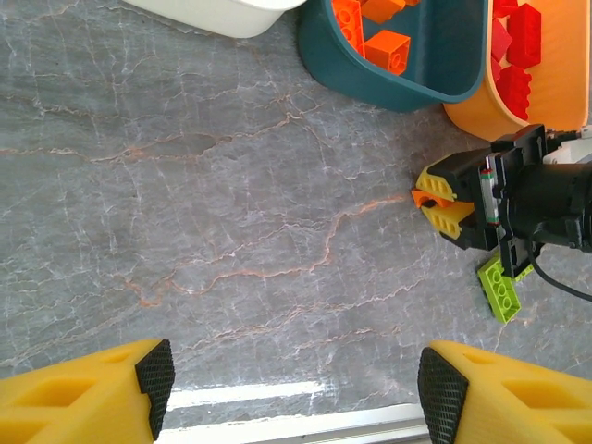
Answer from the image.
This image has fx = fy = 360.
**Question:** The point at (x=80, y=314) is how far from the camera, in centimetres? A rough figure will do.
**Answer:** 23 cm.

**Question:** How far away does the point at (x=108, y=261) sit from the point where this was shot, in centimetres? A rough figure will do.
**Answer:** 23 cm.

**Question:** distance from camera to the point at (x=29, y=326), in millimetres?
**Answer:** 213 mm.

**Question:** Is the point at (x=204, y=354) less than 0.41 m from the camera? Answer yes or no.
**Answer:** Yes.

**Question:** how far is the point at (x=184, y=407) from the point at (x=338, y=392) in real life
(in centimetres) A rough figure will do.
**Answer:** 13 cm.

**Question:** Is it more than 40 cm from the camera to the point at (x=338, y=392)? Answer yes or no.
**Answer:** No.

